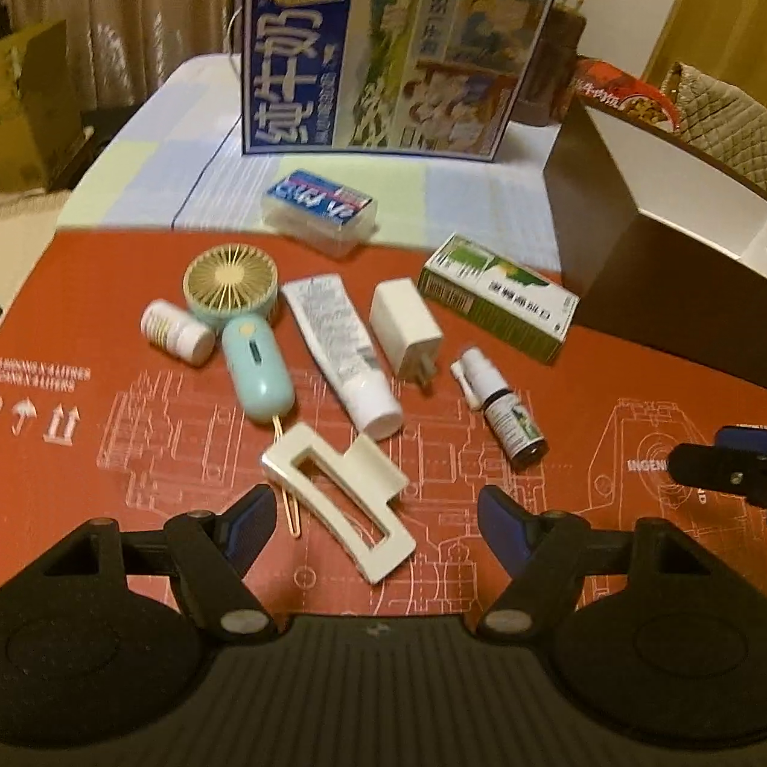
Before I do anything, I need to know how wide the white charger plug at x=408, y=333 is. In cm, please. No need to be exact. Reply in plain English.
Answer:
The white charger plug at x=408, y=333 has a width of 4 centimeters.
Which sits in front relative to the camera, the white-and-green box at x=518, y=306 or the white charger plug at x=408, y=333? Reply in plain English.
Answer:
The white-and-green box at x=518, y=306 and the white charger plug at x=408, y=333 differ in depth, and the closer of them is the white charger plug.
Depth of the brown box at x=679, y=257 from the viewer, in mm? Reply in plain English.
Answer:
Relative to the camera, the brown box at x=679, y=257 sits at a depth of 263 millimeters.
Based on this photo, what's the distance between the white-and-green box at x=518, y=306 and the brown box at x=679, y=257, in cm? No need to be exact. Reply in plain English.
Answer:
The estimated distance from the brown box at x=679, y=257 to the white-and-green box at x=518, y=306 is 13 centimeters.
